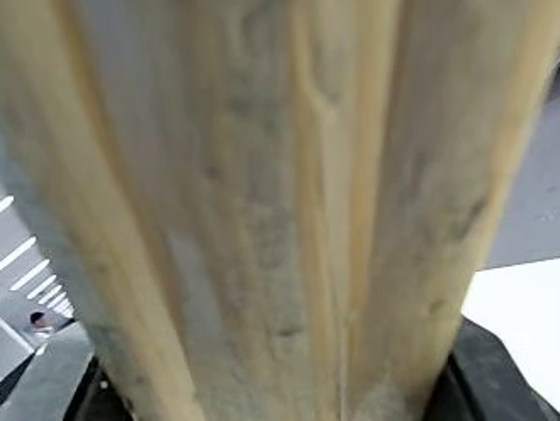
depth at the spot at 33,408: 0.059 meters
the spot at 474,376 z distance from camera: 0.062 meters
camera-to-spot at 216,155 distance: 0.046 meters
